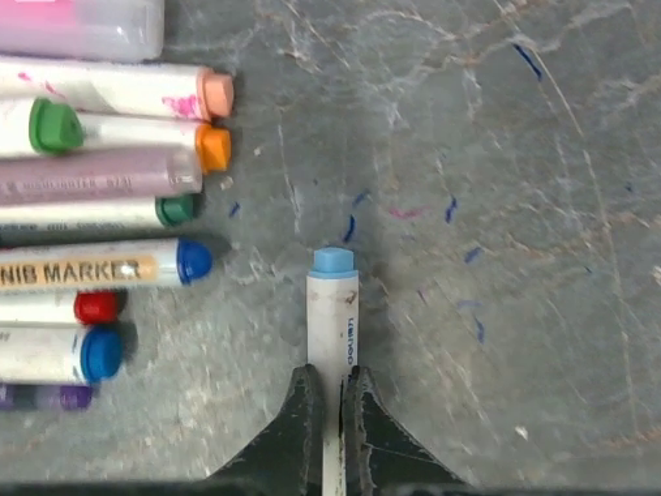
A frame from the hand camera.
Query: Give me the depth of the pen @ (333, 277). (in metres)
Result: 0.137 metres
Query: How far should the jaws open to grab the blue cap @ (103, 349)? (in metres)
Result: 0.010 metres
